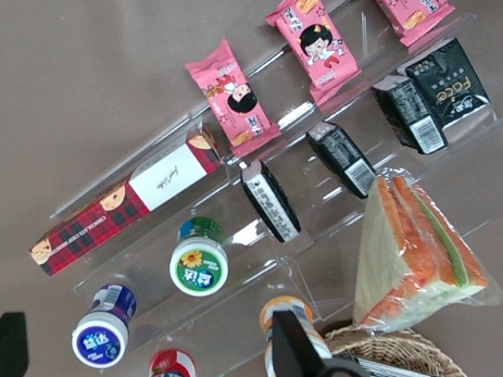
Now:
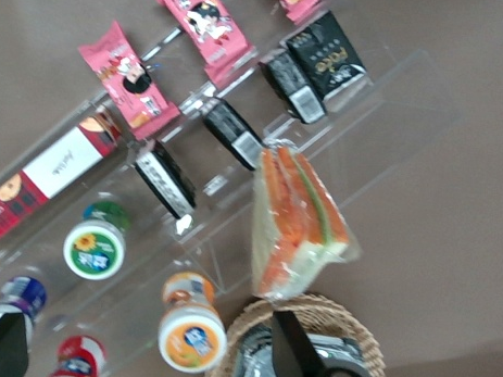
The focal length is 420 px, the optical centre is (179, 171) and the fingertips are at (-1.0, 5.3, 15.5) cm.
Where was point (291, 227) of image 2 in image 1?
[421, 264]
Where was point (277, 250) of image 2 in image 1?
[400, 285]
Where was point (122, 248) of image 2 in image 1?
[226, 267]
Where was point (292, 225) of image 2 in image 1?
[422, 261]
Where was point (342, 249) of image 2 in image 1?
[478, 291]
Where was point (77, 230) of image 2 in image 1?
[185, 247]
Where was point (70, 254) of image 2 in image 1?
[175, 270]
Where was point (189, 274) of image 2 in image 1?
[291, 298]
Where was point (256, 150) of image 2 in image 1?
[369, 178]
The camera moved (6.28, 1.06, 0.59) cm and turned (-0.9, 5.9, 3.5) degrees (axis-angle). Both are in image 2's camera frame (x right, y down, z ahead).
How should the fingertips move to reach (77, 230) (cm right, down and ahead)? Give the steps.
In image 1: (185, 247)
Lens distortion: small
Corrected for the turn = (185, 247) rotated by (0.9, -5.9, -3.5) degrees = (146, 241)
Shift in x = 146 - 77 = 69 px
Pixels from centre = 146 - 179 = -33 px
Depth = (focal length · move right - pixels from centre · move ahead) / shift = (420 · 6.28 - (-33) · 0.59) / 69 = (2637.6 - (-19.47)) / 69 = 2657.07 / 69 = 38.5 cm
Right of the camera = (x - centre x) · depth / focal length = (77 - 179) · 38.5 / 420 = -9.3 cm
Down from the camera = (y - centre y) · depth / focal length = (230 - 171) · 38.5 / 420 = 5.4 cm
From the fingertips = (right, down, depth) - fingertips = (-9.3, 5.4, 38.5) - (-1.0, 5.3, 15.5) = (-8.3, 0.1, 23.0) cm
If I closed now, would that point be between the fingertips? no
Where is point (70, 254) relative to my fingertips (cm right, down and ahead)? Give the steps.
In image 1: (175, 270)
Lens distortion: small
Corrected for the turn = (175, 270) rotated by (0.9, -5.9, -3.5) degrees = (138, 265)
Shift in x = 138 - 70 = 68 px
Pixels from centre = 138 - 179 = -41 px
Depth = (focal length · move right - pixels from centre · move ahead) / shift = (420 · 6.28 - (-41) · 0.59) / 68 = (2637.6 - (-24.19)) / 68 = 2661.79 / 68 = 39.1 cm
Right of the camera ≈ -10.3 cm
Down from the camera ≈ 7.8 cm
From the fingertips = (right, down, depth) - fingertips = (-10.3, 7.8, 39.1) - (-1.0, 5.3, 15.5) = (-9.3, 2.5, 23.6) cm
If I closed now, would that point be between the fingertips? no
